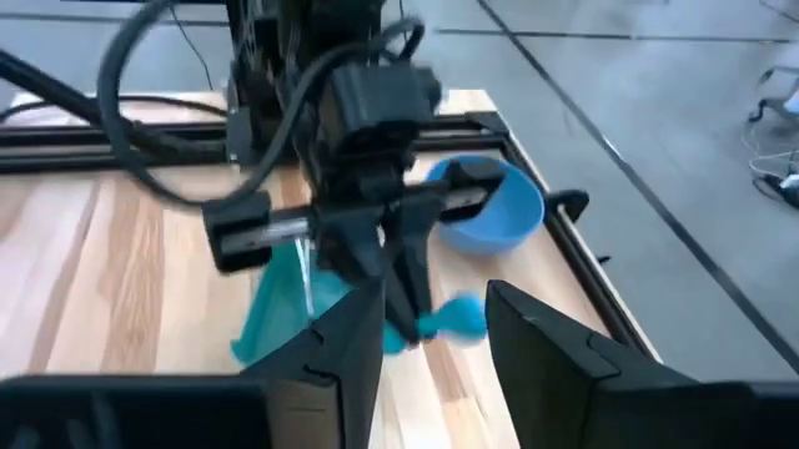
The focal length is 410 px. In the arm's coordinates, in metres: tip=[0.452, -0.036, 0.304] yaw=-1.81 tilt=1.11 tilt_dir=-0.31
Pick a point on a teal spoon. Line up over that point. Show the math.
Teal spoon: pixel (452, 319)
Spot straight below the gripper: below the picture
Offset right in the picture ~ 0.030 m
Offset up in the picture ~ 0.045 m
Picture right, in the arm's axes = (cos(yaw), sin(yaw)) = (cos(-1.81), sin(-1.81)) = (-0.237, -0.972)
Picture up, in the arm's axes = (-sin(yaw), cos(yaw)) = (0.972, -0.237)
Move = offset right * picture right + offset up * picture up = 0.030 * (-0.237, -0.972) + 0.045 * (0.972, -0.237) = (0.037, -0.040) m
New position = tip + move = (0.452, -0.036) + (0.037, -0.040) = (0.489, -0.076) m
Length of the move = sqrt(0.037**2 + (-0.040)**2) = 0.054 m
Already lined up (within 0.02 m)? 0.054 >= 0.02, so no
